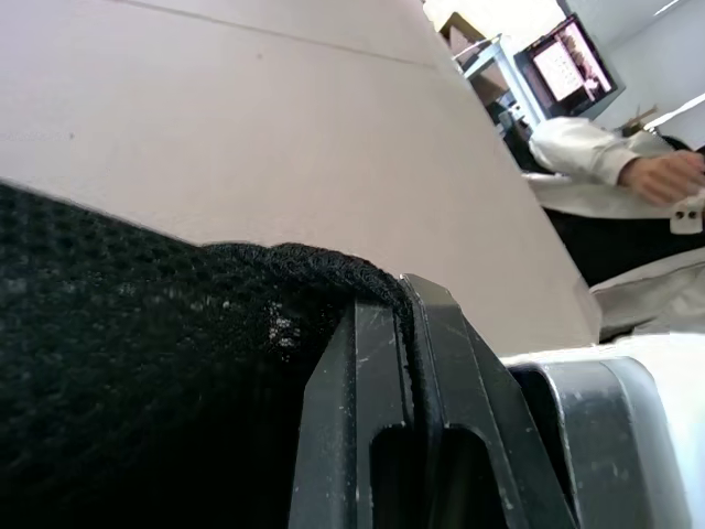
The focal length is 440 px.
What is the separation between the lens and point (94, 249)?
3.46 inches

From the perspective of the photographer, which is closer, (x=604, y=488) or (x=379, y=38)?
(x=604, y=488)

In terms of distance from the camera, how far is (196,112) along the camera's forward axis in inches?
7.72

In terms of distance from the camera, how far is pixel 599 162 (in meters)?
0.869

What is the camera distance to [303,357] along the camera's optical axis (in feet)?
0.304

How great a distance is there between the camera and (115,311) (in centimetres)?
7.9

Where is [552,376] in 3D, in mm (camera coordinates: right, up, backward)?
(28, -16, -61)

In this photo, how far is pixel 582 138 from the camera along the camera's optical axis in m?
0.899

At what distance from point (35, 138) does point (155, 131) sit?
0.045 metres

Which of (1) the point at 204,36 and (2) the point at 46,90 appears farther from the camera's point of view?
(1) the point at 204,36

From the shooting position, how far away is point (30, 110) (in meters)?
0.141

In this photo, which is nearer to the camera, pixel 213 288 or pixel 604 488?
pixel 604 488

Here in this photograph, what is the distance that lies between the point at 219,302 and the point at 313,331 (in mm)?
21

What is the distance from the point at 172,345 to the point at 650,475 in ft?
0.250

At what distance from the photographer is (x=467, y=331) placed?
71 millimetres

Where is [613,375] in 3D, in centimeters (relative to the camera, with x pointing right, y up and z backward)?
(3.7, -1.6, -6.2)

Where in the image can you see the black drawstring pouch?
(131, 363)

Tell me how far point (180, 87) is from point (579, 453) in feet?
0.677
